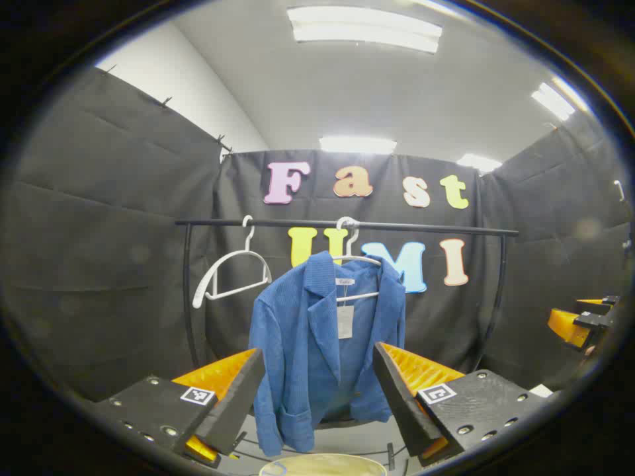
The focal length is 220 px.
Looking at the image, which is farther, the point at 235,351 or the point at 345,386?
the point at 235,351

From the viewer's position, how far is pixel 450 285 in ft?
3.34

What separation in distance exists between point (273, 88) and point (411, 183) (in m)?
2.05

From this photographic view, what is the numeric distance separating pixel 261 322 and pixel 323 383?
260 mm

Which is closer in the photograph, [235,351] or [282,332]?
[282,332]

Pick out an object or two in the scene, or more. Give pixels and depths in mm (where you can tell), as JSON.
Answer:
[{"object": "blue jacket", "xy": [325, 343], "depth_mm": 369}, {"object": "bare white hanger", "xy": [231, 271]}]

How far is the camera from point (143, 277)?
73.1 centimetres

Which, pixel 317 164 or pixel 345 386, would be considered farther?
pixel 317 164

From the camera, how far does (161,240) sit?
2.896 feet

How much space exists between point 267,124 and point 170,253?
8.375 ft

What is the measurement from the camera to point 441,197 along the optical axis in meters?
1.19

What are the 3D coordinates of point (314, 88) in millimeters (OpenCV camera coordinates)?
(-34, -1968, 1857)

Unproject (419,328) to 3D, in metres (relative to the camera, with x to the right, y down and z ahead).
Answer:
(0.575, 0.574, 0.988)

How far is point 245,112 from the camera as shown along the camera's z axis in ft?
7.37

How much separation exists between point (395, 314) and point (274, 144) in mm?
3425

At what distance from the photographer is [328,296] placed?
0.39 metres

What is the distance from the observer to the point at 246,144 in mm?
2293

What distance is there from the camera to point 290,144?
123.30 inches
